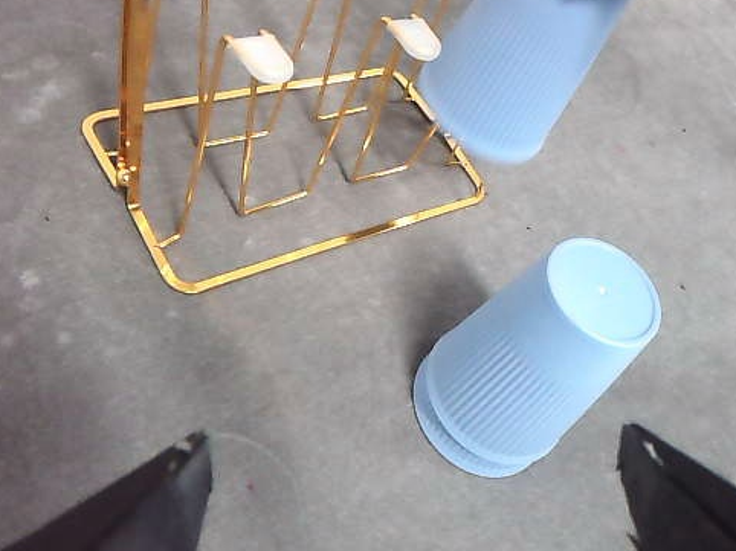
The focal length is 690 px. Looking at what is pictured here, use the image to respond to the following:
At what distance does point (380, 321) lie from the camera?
40.8cm

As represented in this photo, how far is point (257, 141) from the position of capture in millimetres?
454

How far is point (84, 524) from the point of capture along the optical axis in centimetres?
9.2

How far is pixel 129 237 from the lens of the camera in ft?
1.271

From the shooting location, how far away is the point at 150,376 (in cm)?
34.9

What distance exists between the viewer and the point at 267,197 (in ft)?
1.415

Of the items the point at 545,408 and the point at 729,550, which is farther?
the point at 545,408

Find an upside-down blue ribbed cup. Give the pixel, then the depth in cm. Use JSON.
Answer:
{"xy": [515, 52], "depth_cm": 24.6}

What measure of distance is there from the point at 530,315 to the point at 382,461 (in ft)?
0.409

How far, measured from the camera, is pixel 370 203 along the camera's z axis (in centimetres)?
45.5

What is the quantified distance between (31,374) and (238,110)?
0.700 feet

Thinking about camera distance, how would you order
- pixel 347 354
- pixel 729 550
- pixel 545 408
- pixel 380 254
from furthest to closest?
pixel 380 254, pixel 347 354, pixel 545 408, pixel 729 550

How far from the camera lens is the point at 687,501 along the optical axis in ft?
0.299

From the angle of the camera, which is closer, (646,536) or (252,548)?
(646,536)

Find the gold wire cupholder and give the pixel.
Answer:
(304,251)

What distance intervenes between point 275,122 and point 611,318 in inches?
10.81

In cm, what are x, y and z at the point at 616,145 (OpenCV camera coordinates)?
(21.1, -11.0, 57.8)

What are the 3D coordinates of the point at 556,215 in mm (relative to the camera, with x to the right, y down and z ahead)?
(140, -44, 507)

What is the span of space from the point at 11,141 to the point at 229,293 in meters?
0.145
